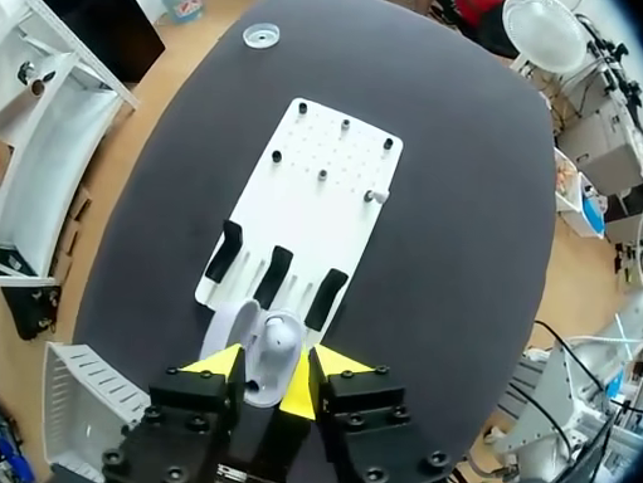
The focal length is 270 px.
Need the closer of the point at x=272, y=344 and the spot at pixel x=269, y=298 to the camera. That's the point at x=272, y=344.
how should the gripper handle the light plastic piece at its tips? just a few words hold it gently but securely
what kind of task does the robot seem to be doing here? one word assembly
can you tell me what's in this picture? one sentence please a black gripper with yellow tips is at a light-colored plastic piece next to a white board with black pegs and black strips on a dark table, with shelves, bins and equipment around the room.
